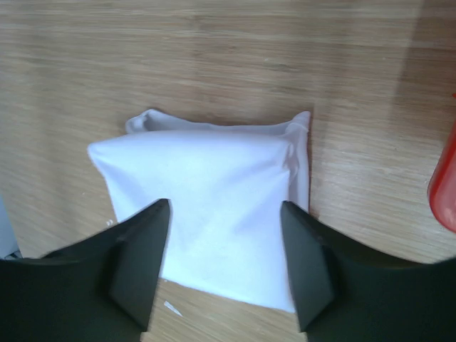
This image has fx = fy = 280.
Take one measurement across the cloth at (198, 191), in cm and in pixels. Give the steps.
Actual span ~ 18.0 cm
Edge pixels: (197, 289), (199, 123)
Apparent span = sqrt((199 - 197)**2 + (289 - 123)**2) = 166 px
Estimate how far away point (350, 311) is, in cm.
6.5
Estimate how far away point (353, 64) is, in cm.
19.9
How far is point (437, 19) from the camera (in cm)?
17.0
